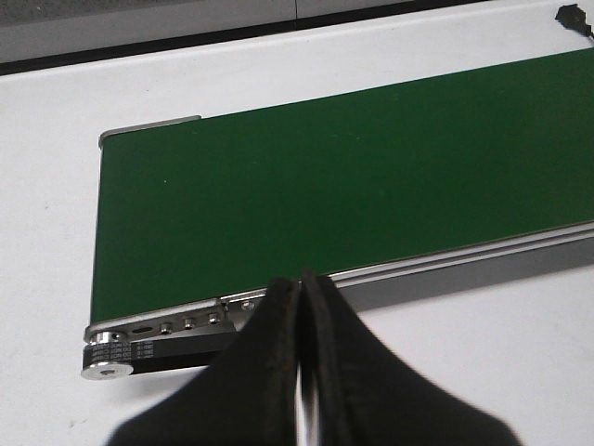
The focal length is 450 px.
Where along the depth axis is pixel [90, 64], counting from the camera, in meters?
0.512m.
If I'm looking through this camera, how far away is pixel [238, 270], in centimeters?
28.3cm.
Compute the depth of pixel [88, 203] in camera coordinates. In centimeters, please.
40.4cm.
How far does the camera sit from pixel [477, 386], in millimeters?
301mm.
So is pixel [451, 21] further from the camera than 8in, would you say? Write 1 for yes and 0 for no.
1
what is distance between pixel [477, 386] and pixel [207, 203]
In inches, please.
8.5in.
